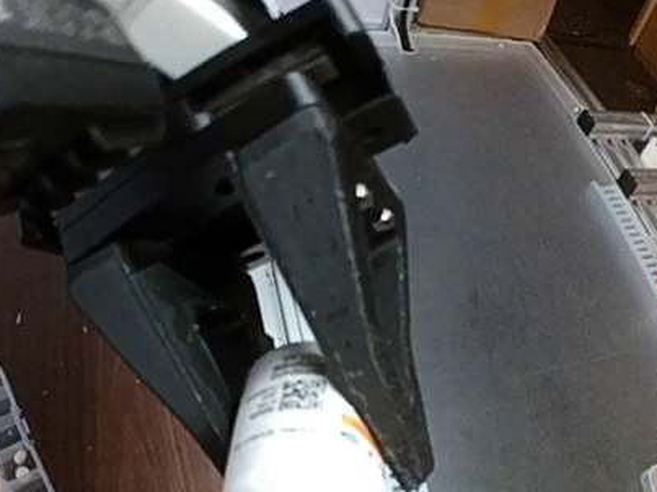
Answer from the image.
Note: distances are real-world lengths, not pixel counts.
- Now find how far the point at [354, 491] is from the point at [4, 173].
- From the point at [4, 173] to the point at [354, 491] it is 7.7 cm.
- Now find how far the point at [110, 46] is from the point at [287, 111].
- From the point at [287, 111] to the point at [110, 46] it is 4.5 cm.
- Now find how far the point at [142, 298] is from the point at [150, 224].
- From the point at [150, 224] to the point at [142, 298] it is 1.7 cm.
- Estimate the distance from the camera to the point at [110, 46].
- Relative to the camera, the point at [110, 46] sits at a depth of 6.4 cm.
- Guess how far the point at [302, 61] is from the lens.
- Relative to the camera, the point at [302, 61] sits at a depth of 11.4 cm.
